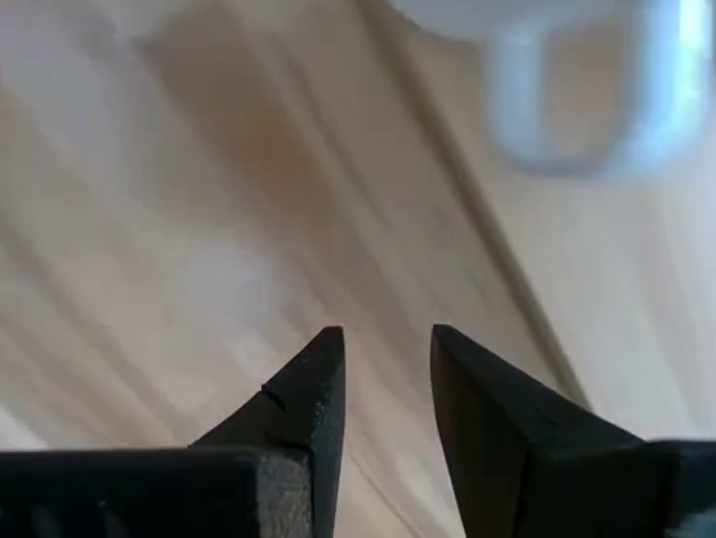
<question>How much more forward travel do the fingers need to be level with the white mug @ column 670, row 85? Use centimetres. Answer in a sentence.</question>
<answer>Ignoring sideways offset, the white mug @ column 670, row 85 is ahead of the fingertips along the tool axis by 0.7 cm.</answer>
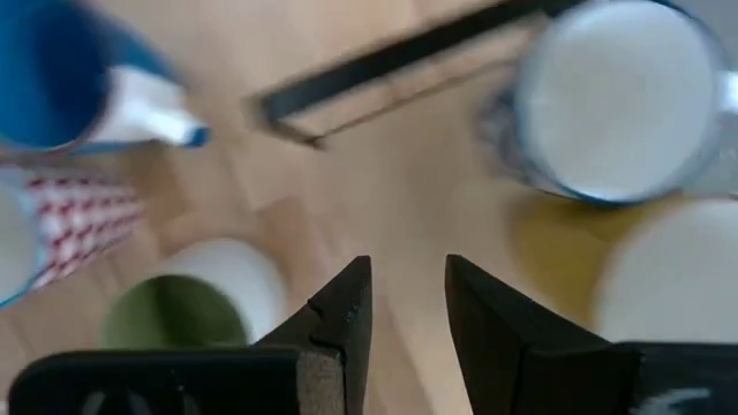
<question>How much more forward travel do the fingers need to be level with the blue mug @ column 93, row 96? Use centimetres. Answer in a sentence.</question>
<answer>Ignoring sideways offset, the blue mug @ column 93, row 96 is ahead of the fingertips along the tool axis by 17.6 cm.</answer>
